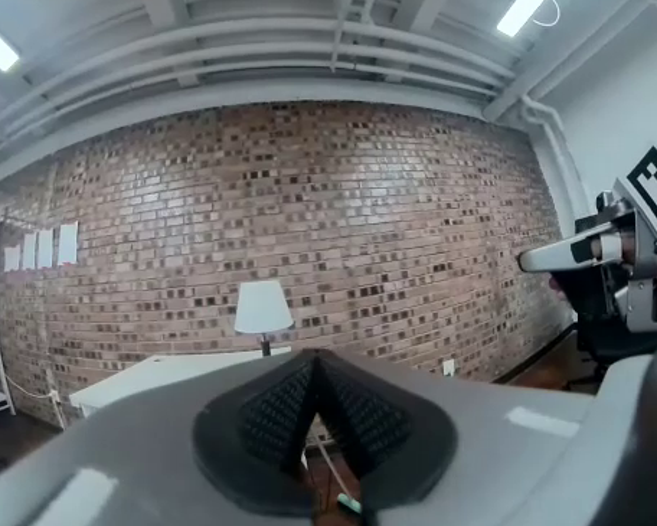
Is the separation between the spot at 154,345 and the camera under 0.41 metres? Return a boolean.
=> false
Find the distance between the spot at 402,320 and the camera. Report lengths in m. Round it. Leave out the unit.
=> 1.3
Not the pixel distance, the real one: how far is the spot at 358,166 from the spot at 402,320, in m? Round it. Leave out the unit.
=> 1.0
Measure the straight-line distance from the spot at 251,79 to the spot at 489,199. Report lengths in m. Round it. Leave out the unit.
=> 2.2
